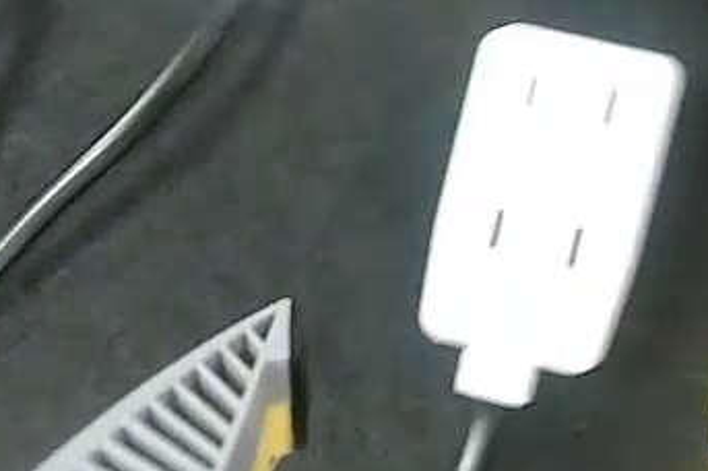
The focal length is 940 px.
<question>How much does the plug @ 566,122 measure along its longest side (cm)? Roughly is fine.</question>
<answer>~6 centimetres.</answer>
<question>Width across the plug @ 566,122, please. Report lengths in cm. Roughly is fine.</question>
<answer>~3 centimetres.</answer>
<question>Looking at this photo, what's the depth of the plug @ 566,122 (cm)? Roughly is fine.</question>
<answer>~14 centimetres.</answer>
